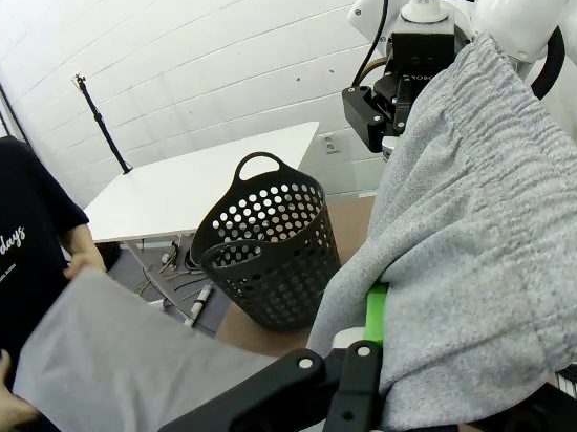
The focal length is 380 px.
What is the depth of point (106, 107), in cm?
205.6
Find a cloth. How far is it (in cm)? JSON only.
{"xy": [517, 259], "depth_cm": 8.2}
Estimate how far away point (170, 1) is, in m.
1.608
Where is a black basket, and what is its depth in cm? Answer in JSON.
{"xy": [262, 243], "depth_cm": 53.2}
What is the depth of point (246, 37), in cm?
165.1
